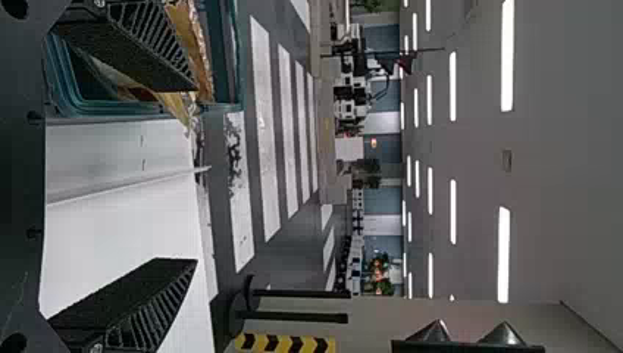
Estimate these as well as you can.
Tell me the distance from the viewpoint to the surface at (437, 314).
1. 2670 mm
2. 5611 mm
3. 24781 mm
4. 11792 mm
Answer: 1
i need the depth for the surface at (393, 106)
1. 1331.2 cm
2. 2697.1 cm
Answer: 1
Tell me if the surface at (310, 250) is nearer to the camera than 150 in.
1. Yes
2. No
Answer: 2
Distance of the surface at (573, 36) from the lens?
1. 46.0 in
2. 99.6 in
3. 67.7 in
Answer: 2
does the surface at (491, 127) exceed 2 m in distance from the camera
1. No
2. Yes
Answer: 2
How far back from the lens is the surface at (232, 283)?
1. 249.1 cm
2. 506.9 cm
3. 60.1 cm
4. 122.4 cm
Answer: 1
